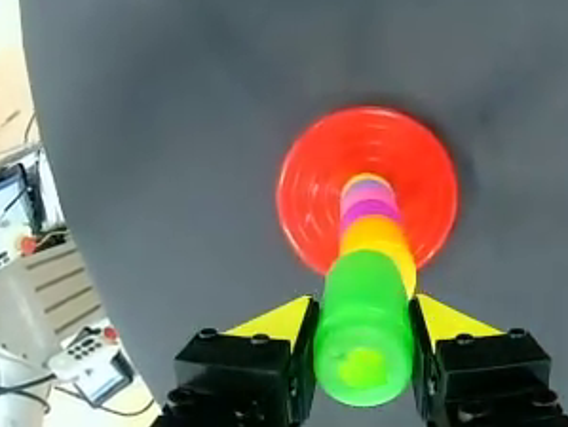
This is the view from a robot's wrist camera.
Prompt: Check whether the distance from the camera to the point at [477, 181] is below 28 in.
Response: Yep.

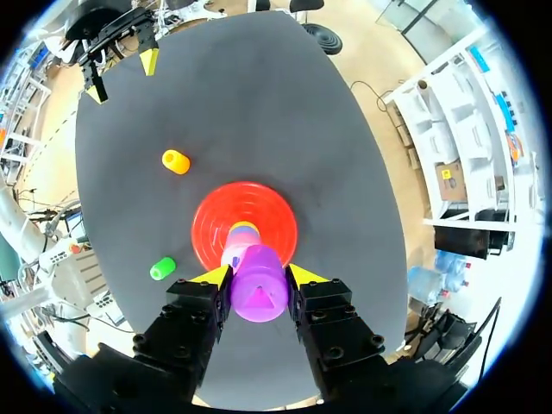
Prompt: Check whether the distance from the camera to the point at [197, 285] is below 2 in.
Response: Nope.

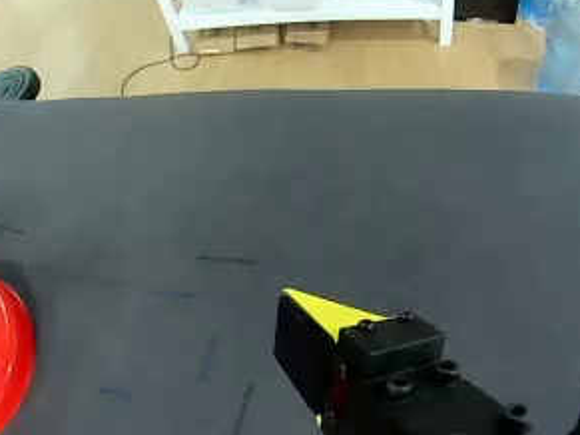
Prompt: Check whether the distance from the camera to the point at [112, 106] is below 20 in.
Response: Yep.

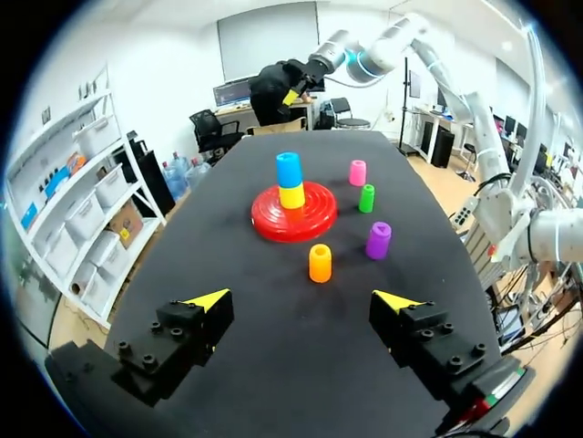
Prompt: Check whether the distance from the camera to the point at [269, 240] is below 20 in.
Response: Yep.

